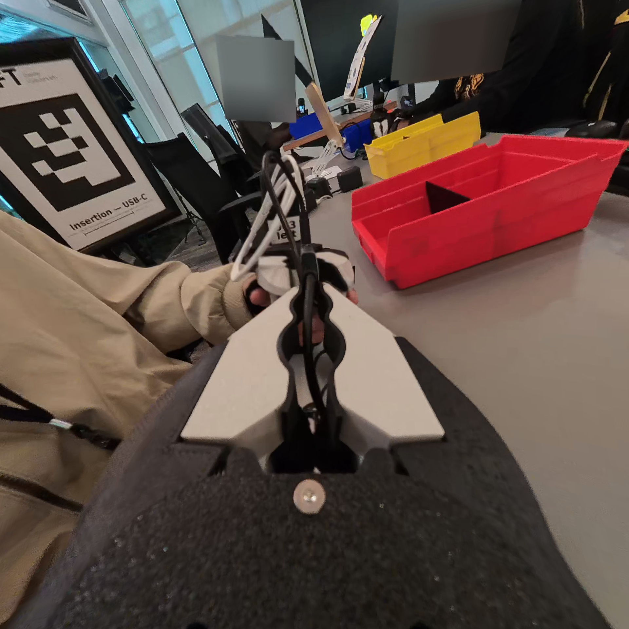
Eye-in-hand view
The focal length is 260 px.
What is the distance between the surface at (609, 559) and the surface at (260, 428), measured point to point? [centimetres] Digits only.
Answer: 23.1
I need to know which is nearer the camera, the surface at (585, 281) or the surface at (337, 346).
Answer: surface at (337, 346)
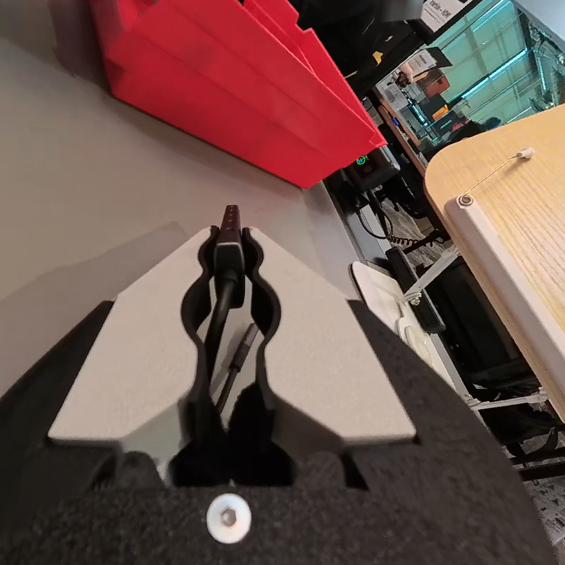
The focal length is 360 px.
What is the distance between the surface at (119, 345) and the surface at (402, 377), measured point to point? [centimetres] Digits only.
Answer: 6.1
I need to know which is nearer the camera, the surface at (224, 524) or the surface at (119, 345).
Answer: surface at (224, 524)
